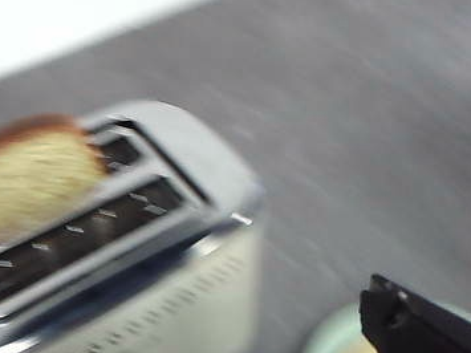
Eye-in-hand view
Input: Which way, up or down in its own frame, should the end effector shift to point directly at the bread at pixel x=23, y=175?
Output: down
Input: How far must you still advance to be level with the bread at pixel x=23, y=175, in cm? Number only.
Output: 25.2
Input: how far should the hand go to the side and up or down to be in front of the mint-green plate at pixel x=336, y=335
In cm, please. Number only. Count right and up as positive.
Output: [14.2, -23.2]
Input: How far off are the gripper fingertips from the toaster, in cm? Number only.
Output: 22.8
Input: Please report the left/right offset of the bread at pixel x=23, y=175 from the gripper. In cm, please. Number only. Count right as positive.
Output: -9.4
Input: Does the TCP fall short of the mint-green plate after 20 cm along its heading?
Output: yes
